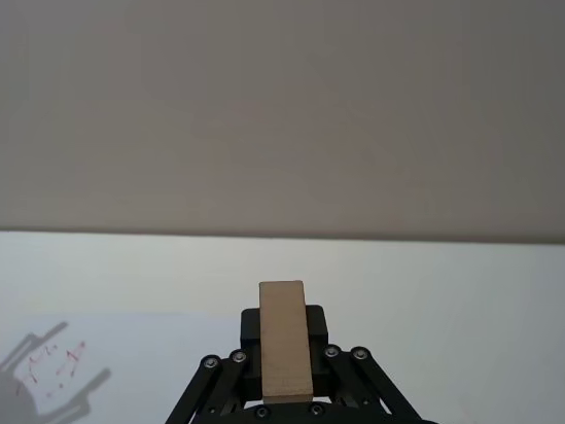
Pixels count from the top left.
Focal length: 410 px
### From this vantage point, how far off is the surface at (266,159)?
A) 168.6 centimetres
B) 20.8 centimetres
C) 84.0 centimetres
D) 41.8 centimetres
D) 41.8 centimetres

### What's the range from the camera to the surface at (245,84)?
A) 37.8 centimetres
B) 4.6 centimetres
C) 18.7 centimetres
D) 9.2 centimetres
A) 37.8 centimetres

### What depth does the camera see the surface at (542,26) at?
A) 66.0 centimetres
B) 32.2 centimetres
B) 32.2 centimetres

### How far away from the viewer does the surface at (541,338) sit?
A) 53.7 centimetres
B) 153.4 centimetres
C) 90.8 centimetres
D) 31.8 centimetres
D) 31.8 centimetres

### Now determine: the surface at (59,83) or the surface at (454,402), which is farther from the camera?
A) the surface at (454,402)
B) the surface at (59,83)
B) the surface at (59,83)

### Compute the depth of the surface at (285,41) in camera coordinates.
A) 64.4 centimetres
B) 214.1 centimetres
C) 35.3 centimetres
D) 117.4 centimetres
C) 35.3 centimetres

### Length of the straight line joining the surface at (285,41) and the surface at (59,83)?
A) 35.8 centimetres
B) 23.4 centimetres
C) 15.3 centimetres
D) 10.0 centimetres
B) 23.4 centimetres

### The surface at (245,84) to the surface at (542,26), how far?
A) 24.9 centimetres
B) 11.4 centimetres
A) 24.9 centimetres

